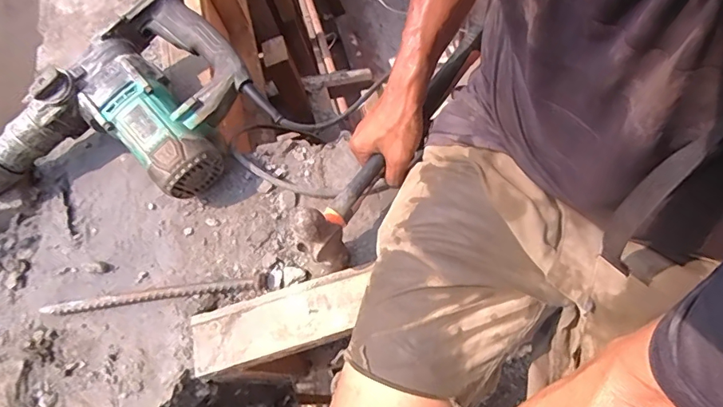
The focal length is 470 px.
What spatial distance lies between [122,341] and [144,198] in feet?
0.604

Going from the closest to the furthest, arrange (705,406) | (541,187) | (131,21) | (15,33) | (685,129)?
(705,406), (685,129), (541,187), (131,21), (15,33)

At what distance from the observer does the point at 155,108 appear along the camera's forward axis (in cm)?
57.6

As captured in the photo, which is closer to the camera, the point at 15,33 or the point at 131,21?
the point at 131,21

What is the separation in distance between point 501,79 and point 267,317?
1.177 feet

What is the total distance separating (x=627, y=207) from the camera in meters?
0.286

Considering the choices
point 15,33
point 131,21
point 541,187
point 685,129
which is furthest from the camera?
point 15,33

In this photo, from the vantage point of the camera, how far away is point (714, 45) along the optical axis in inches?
7.83

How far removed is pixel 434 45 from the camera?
0.477 m

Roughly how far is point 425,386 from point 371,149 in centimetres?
25.3

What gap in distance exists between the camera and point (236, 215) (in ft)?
2.021

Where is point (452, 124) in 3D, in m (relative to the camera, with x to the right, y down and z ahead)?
(0.093, -0.080, 0.469)

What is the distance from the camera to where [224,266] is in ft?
1.935

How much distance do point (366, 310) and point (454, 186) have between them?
5.81 inches

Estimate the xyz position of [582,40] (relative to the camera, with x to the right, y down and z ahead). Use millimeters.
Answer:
(131, -96, 266)

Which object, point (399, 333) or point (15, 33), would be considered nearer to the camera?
point (399, 333)

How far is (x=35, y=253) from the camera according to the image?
632 mm

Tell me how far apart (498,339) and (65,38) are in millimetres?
793

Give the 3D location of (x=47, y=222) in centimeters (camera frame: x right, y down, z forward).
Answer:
(-41.5, 2.4, 64.7)

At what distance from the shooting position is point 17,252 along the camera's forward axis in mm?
642

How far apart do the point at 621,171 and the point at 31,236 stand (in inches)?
27.73

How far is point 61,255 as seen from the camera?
2.037 ft

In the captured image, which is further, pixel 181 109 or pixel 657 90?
pixel 181 109
